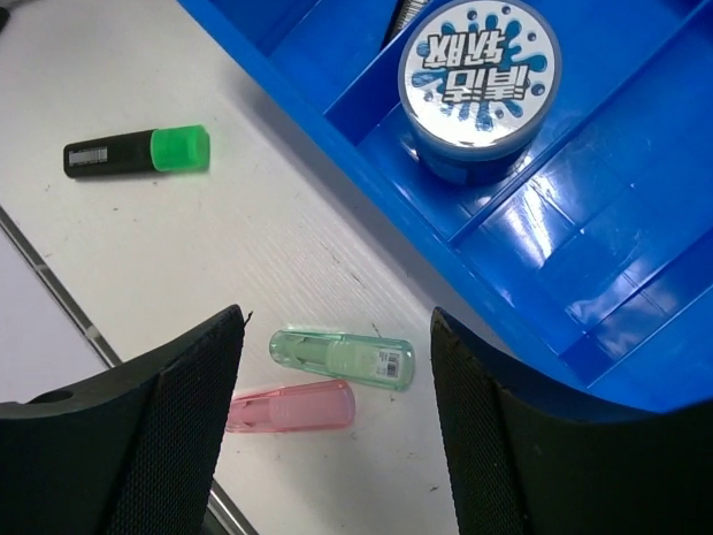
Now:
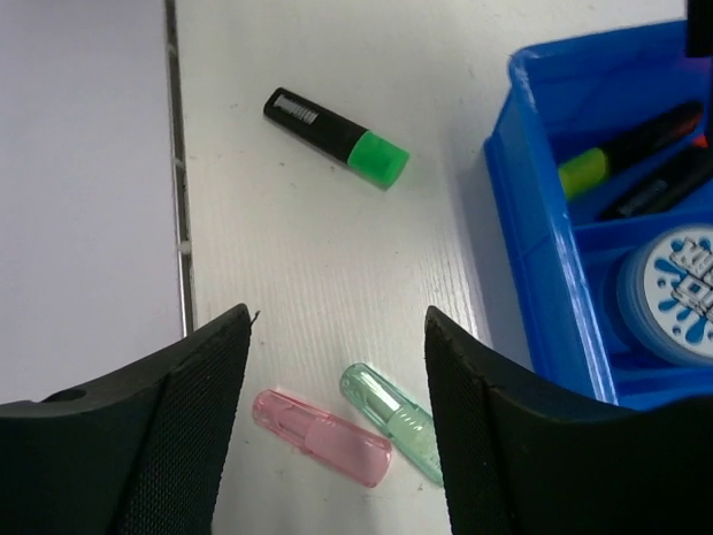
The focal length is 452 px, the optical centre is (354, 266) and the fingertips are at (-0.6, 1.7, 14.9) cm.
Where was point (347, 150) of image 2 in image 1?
[148, 160]
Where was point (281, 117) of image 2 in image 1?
[85, 171]
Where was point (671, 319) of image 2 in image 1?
[454, 124]
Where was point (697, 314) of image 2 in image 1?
[475, 102]
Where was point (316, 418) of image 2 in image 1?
[270, 400]
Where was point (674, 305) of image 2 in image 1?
[451, 109]
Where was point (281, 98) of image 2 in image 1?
[71, 155]
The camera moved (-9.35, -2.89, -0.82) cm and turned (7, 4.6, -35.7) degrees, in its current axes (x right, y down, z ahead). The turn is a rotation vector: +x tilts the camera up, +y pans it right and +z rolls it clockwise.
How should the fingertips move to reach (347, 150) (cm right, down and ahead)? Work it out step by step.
In image 1: (148, 160)
Lens distortion: small
With the camera's turn undone = (148, 160) rotated by (-7, -4.6, 35.7) degrees = (199, 101)
Disparity in x = 199 - 347 = -148 px
Pixels from centre = 199 - 354 = -155 px
Depth = (focal length * move right - pixels from centre * move ahead) / disparity = (452 * (-9.35) - (-155) * (-0.82)) / (-148) = (-4226.2 - 127.1) / (-148) = -4353.3 / (-148) = 29.4 cm
Right of the camera = (x - centre x) * depth / focal length = (347 - 354) * 29.4 / 452 = -0.5 cm
Down from the camera = (y - centre y) * depth / focal length = (150 - 266) * 29.4 / 452 = -7.5 cm
From the fingertips = (right, down, depth) - fingertips = (-0.5, -7.5, 29.4) - (-0.6, 1.7, 14.9) = (0.1, -9.2, 14.5) cm
Would the fingertips close on that exact spot? no
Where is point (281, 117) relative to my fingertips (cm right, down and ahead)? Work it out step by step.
In image 1: (85, 171)
Lens distortion: small
With the camera's turn undone = (85, 171) rotated by (-7, -4.6, 35.7) degrees = (140, 72)
Disparity in x = 140 - 281 = -141 px
Pixels from centre = 140 - 354 = -214 px
Depth = (focal length * move right - pixels from centre * move ahead) / disparity = (452 * (-9.35) - (-214) * (-0.82)) / (-141) = (-4226.2 - 175.48) / (-141) = -4401.68 / (-141) = 31.2 cm
Right of the camera = (x - centre x) * depth / focal length = (281 - 354) * 31.2 / 452 = -5.0 cm
Down from the camera = (y - centre y) * depth / focal length = (117 - 266) * 31.2 / 452 = -10.3 cm
From the fingertips = (right, down, depth) - fingertips = (-5.0, -10.3, 31.2) - (-0.6, 1.7, 14.9) = (-4.4, -12.0, 16.3) cm
Would the fingertips close on that exact spot? no
